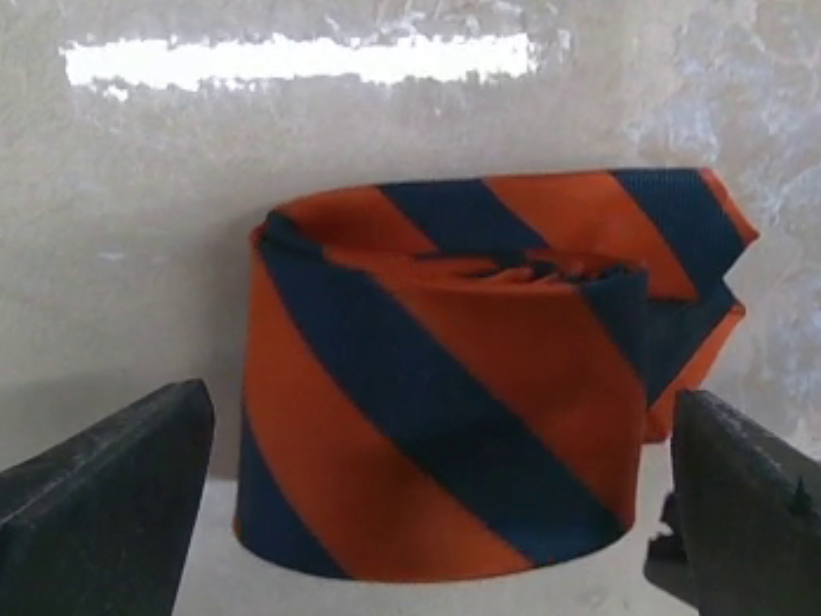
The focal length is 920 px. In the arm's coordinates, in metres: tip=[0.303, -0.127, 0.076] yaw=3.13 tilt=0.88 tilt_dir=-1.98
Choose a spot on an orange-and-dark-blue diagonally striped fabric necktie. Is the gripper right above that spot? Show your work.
Orange-and-dark-blue diagonally striped fabric necktie: pixel (476, 344)
Spot straight below the gripper: (408, 393)
Gap right in the image ≈ 0.011 m
Gap up in the image ≈ 0.009 m
Image right, in the arm's axes = (cos(yaw), sin(yaw)) = (cos(3.13), sin(3.13)) = (-1.000, 0.012)
Image up, in the arm's axes = (-sin(yaw), cos(yaw)) = (-0.012, -1.000)
Move = gap right × image right + gap up × image up = 0.011 × (-1.000, 0.012) + 0.009 × (-0.012, -1.000) = (-0.011, -0.009) m
Goal = tip + move = (0.303, -0.127) + (-0.011, -0.009) = (0.292, -0.136) m
Distance to move = √((-0.011)² + (-0.009)²) = 0.014 m
Lined up (within 0.02 m)? 0.014 < 0.02, so yes
